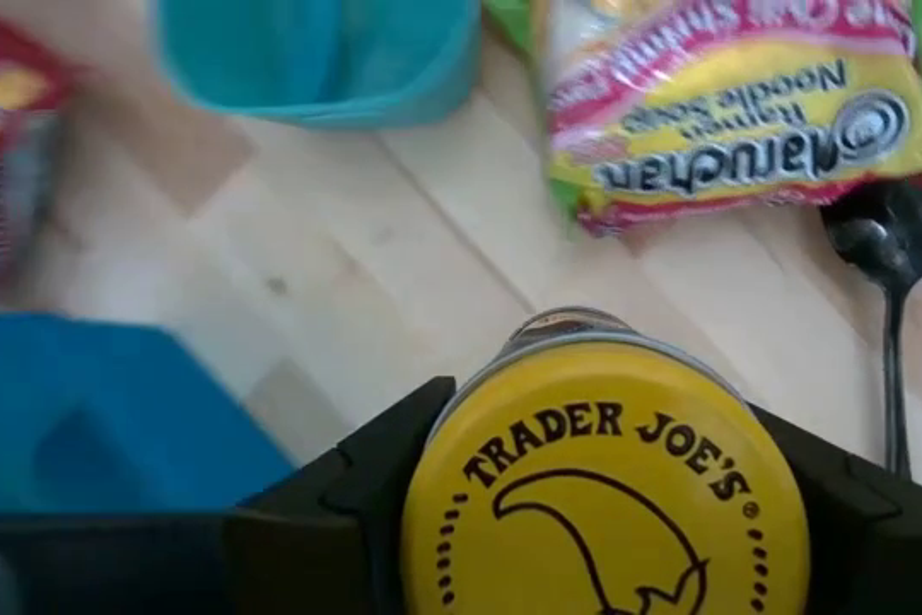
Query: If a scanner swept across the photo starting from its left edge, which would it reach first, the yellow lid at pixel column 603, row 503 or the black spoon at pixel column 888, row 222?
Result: the yellow lid
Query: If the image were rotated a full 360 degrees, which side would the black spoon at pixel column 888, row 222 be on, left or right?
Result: right
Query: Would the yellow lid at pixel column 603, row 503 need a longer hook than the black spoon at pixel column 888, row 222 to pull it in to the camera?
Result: no
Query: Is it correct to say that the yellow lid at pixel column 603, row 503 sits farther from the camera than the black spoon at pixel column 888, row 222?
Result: no
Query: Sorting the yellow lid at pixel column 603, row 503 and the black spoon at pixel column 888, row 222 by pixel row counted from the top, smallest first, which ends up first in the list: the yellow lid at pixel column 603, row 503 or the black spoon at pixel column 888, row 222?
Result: the black spoon
